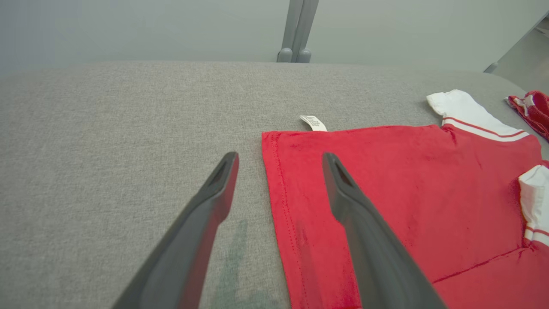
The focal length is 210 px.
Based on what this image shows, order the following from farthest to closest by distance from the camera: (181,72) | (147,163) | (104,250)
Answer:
(181,72) → (147,163) → (104,250)

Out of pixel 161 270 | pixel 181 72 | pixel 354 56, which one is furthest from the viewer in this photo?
pixel 354 56

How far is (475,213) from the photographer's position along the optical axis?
0.702 feet

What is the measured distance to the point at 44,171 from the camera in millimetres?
178

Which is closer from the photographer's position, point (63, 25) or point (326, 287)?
point (326, 287)

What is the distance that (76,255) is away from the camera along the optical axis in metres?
0.14

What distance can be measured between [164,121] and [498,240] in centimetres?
37.5

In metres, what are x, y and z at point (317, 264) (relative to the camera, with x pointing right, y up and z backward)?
(0.033, -0.094, -0.165)

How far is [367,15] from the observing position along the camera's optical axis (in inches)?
23.13

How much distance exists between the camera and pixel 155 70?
0.934 feet

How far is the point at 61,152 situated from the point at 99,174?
0.168ft

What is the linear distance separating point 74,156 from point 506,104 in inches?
26.65

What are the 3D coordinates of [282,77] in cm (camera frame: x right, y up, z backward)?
(1.1, 10.5, -31.3)

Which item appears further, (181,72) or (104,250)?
(181,72)

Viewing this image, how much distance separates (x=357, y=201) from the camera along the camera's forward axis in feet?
0.24

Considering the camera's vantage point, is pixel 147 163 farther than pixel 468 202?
No

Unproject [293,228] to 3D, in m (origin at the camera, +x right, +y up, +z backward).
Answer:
(0.016, -0.069, -0.177)

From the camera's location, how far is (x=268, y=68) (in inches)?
12.86

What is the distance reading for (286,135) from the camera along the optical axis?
0.23 meters

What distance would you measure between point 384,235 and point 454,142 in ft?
0.94

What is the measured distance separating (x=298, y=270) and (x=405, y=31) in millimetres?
788

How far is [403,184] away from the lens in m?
0.22

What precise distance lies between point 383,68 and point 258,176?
34.2 centimetres
